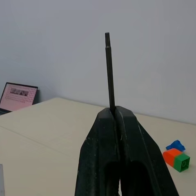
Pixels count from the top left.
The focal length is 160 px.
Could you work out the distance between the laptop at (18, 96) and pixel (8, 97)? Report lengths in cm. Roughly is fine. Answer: ~9 centimetres
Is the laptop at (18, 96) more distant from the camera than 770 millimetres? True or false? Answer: True
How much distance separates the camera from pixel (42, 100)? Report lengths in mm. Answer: ~961 millimetres
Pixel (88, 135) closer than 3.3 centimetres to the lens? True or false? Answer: False
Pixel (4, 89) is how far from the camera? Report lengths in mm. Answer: ~1063 millimetres
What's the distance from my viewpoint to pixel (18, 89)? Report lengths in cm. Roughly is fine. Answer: ~100 centimetres
